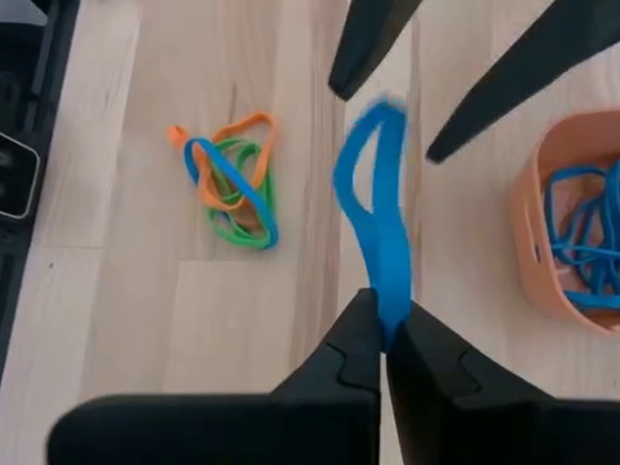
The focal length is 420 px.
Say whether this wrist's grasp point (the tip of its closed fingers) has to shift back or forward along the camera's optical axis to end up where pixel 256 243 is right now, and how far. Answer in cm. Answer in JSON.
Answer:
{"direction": "forward", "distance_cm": 12.9}

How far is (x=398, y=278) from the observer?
89 millimetres

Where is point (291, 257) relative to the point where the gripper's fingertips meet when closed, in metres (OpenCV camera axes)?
(-0.031, -0.004, 0.137)

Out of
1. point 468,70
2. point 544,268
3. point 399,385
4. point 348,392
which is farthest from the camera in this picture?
point 468,70

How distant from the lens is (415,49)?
0.873ft

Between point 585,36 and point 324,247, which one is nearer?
point 585,36

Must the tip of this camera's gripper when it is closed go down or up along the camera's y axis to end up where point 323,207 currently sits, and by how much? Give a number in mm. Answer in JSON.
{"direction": "up", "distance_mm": 34}

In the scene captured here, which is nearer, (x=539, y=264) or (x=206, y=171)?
(x=539, y=264)

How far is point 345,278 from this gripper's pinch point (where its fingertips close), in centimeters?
13.1

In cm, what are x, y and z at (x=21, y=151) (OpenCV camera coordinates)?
(-16.2, -4.6, 25.1)

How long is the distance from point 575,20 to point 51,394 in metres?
0.28

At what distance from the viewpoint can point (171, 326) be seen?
0.797 ft

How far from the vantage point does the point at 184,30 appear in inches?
11.27

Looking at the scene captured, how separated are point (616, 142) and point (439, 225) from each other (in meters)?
0.10

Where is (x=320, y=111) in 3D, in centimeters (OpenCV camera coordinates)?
(0.8, -7.6, 26.3)

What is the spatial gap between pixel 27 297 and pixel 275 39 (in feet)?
0.71

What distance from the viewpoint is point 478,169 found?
0.24 m

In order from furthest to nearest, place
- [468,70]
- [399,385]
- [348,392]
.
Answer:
[468,70] > [399,385] > [348,392]

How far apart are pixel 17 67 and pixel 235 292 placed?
211 millimetres

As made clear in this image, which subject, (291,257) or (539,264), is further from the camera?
(291,257)

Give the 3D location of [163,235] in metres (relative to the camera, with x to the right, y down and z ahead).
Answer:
(-0.086, 0.002, 0.255)

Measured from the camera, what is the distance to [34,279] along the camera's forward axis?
0.26 metres

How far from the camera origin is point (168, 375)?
0.24m

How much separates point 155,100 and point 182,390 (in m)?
0.18

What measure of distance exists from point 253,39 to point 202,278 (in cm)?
15.9

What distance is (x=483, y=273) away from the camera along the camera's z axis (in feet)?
0.76

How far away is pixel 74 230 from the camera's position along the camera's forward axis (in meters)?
0.26
